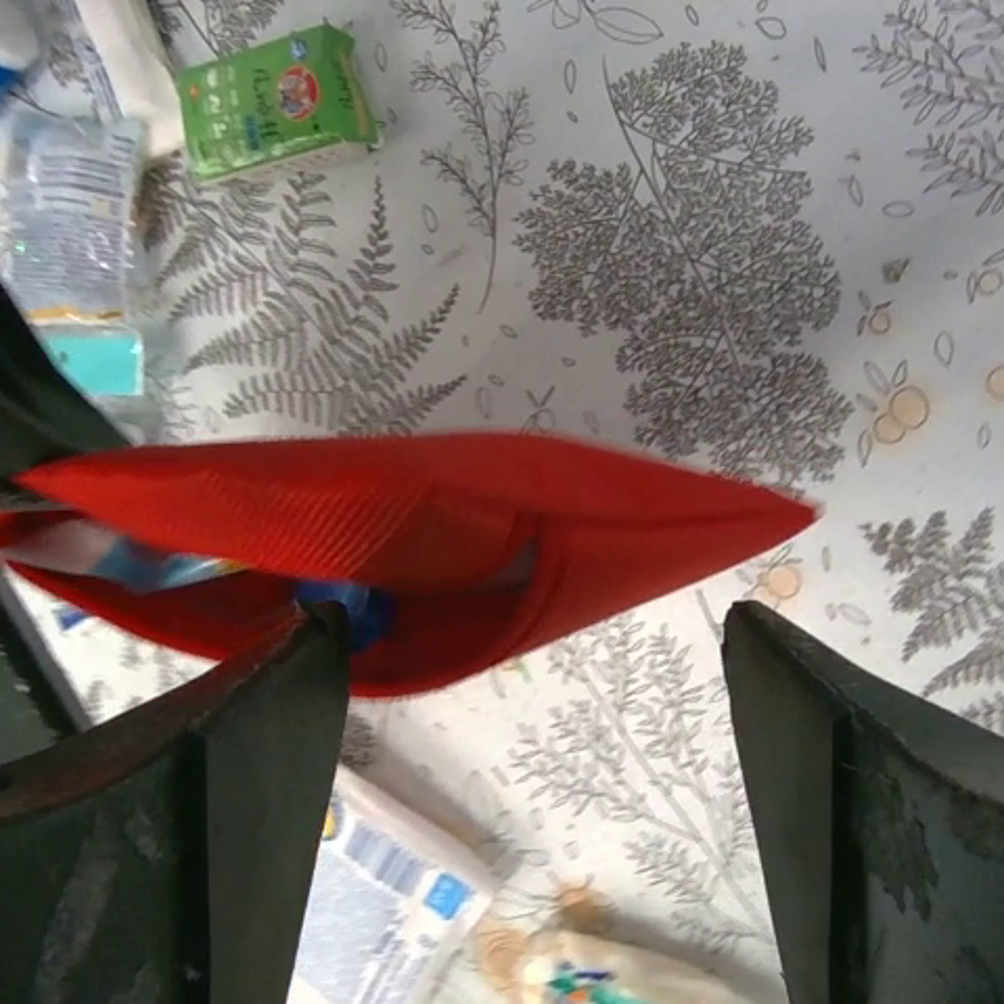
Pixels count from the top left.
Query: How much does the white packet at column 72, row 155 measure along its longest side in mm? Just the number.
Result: 68
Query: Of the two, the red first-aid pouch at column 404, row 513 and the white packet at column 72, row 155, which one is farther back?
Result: white packet
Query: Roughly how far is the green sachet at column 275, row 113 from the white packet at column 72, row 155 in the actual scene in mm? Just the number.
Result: 80
